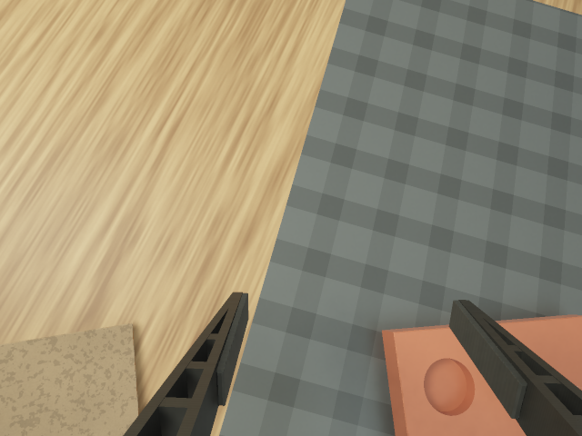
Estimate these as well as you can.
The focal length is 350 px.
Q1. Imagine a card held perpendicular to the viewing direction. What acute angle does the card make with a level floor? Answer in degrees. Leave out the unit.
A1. 15

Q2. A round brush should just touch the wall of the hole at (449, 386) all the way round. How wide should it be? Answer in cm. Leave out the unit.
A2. 2.7

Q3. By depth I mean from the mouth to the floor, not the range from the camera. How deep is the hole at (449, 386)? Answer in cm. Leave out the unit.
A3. 0.7

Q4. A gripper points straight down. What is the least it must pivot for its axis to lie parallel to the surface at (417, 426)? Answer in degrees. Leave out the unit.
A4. 90

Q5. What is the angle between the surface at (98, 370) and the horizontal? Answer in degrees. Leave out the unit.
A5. 39

